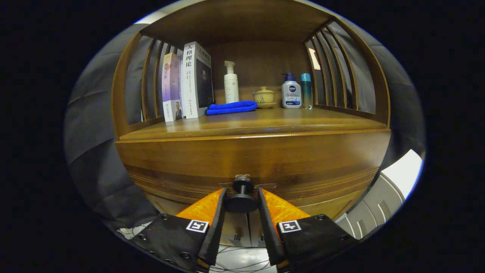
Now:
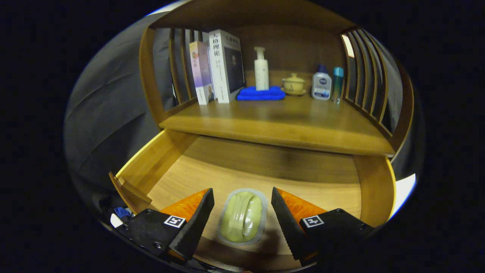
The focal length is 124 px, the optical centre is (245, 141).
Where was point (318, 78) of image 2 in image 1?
[287, 86]
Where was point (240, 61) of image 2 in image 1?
[210, 79]
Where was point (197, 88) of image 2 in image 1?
[165, 102]
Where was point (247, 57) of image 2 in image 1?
[217, 76]
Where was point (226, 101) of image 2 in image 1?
[195, 116]
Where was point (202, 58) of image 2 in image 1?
[173, 71]
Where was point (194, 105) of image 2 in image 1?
[160, 123]
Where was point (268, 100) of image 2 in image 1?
[240, 112]
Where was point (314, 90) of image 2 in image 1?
[285, 99]
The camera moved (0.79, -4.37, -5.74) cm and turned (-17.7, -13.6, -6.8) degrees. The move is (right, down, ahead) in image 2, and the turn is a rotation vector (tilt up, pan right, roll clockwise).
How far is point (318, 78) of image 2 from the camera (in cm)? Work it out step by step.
Match in image 1: (287, 86)
Lens distortion: too large to triangulate
Depth by eye ≈ 28.3 cm
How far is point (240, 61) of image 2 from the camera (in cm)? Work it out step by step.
Match in image 1: (210, 79)
Lens distortion: too large to triangulate
Depth by eye ≈ 35.2 cm
